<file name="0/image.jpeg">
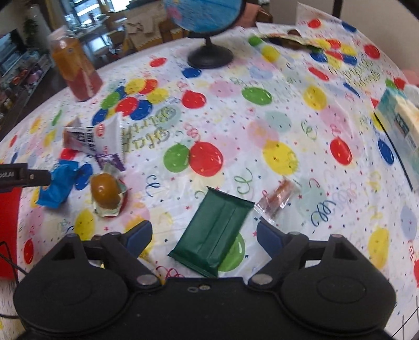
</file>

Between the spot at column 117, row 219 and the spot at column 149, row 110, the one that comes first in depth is the spot at column 117, row 219.
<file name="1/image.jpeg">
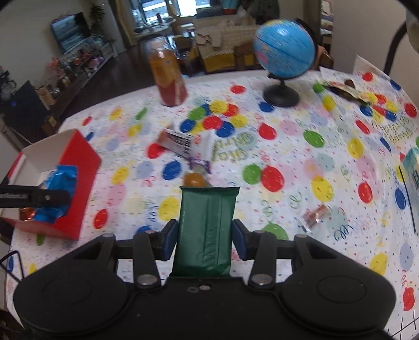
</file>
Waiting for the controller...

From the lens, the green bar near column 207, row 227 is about 5.5 inches away.
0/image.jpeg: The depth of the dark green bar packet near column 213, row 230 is 7.3 inches.
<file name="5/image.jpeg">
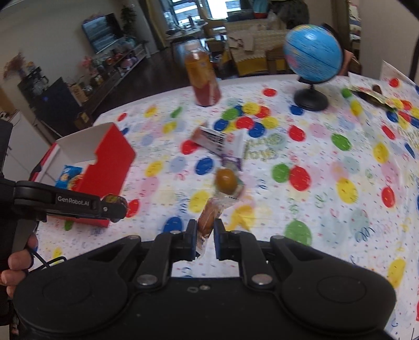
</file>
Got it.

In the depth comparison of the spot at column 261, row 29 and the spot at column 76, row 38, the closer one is the spot at column 261, row 29.
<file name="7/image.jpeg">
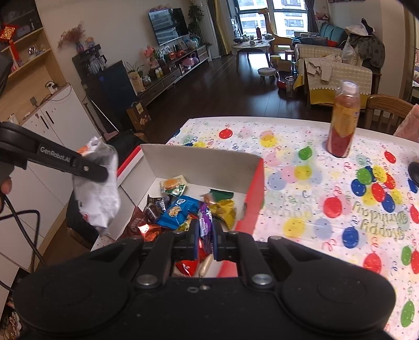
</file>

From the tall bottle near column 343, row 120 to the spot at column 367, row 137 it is 7.5 inches.
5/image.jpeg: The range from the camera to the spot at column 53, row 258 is 13.4 inches.
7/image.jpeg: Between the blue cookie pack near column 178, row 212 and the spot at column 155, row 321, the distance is 12.5 inches.
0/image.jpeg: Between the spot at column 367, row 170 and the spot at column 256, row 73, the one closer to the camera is the spot at column 367, row 170.
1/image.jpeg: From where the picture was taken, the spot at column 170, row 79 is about 16.6 inches away.
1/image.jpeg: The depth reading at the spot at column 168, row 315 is 1.6 inches.
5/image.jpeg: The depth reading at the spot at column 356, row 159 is 11.6 inches.
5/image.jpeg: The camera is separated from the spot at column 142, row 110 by 23.8 inches.
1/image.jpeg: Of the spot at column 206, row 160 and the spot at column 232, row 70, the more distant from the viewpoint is the spot at column 232, row 70.
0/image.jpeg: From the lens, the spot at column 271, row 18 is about 20.3 inches away.
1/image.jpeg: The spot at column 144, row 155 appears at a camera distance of 15.8 inches.
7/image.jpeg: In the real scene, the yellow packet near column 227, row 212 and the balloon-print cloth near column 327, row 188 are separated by 8.8 inches, point to point.
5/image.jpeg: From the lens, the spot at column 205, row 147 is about 16.0 inches away.
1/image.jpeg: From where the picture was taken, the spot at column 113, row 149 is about 17.0 inches away.
